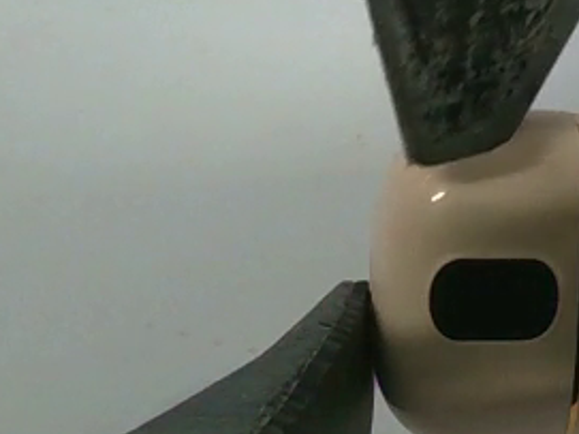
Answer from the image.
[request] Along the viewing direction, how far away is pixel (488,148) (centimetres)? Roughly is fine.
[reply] 12 cm.
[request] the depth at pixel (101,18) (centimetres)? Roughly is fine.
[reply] 41 cm.
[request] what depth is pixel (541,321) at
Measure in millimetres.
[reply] 129 mm.
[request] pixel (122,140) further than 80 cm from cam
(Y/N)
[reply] N.
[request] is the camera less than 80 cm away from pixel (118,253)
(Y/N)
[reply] Y.
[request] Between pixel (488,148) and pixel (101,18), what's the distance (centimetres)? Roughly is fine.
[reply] 32 cm.
